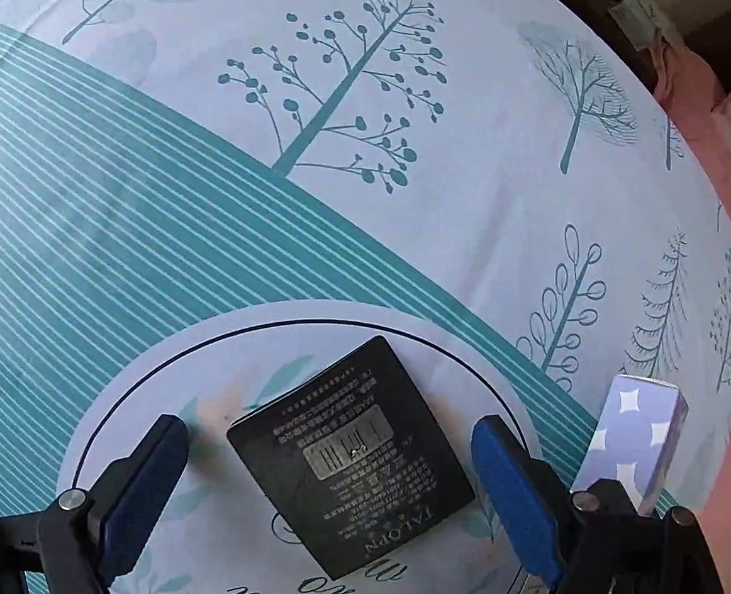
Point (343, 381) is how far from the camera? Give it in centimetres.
About 11.1 centimetres
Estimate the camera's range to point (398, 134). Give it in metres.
About 0.133 metres
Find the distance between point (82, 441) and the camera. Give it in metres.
About 0.095 metres
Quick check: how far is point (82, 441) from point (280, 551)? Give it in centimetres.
About 7.7 centimetres
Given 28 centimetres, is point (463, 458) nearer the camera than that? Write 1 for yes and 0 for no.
1
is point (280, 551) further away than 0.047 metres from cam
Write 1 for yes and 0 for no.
1
